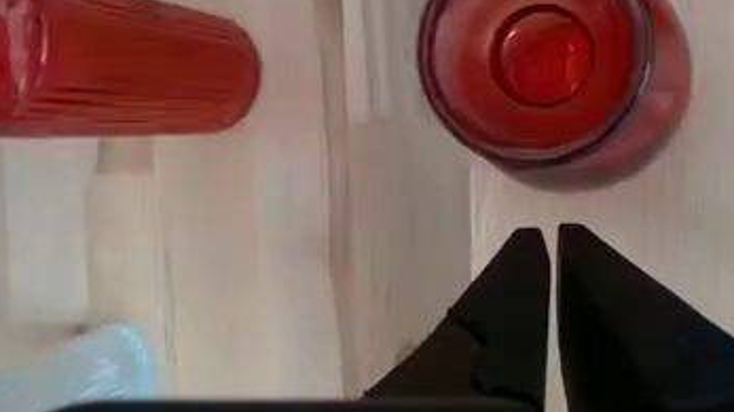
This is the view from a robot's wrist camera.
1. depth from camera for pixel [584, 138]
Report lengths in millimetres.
114 mm
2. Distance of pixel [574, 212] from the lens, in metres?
0.217 m
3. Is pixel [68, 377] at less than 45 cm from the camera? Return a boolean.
True
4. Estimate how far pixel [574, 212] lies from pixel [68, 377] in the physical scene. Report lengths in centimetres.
21.5 cm
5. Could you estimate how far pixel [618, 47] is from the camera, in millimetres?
112 mm
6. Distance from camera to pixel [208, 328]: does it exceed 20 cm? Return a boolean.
True
